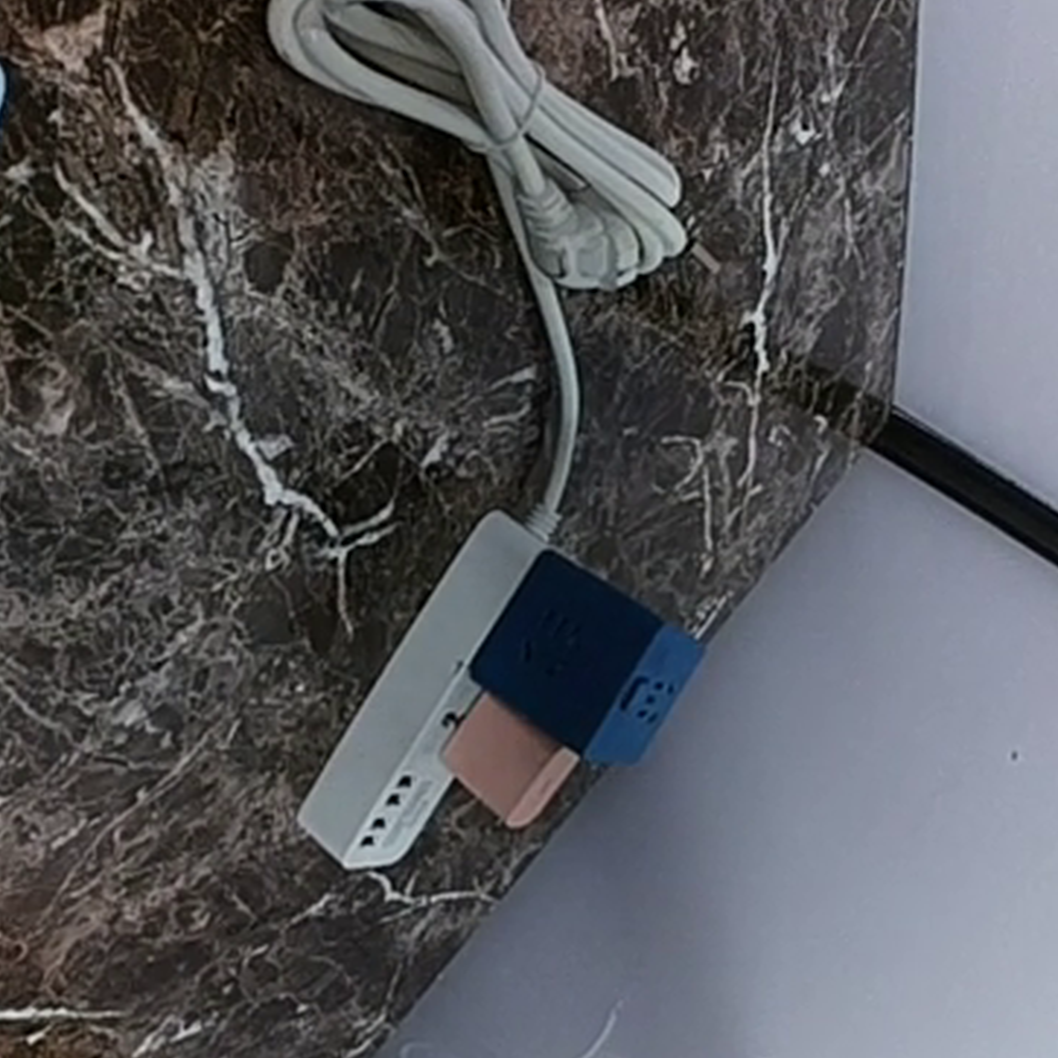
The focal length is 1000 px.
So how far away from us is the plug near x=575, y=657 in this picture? 0.369 m from the camera.
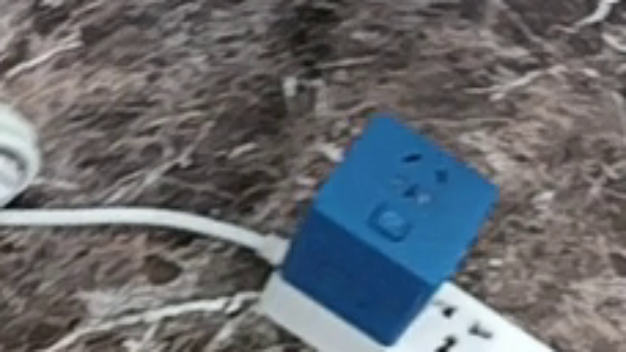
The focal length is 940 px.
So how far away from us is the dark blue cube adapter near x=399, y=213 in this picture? 0.354 m from the camera.
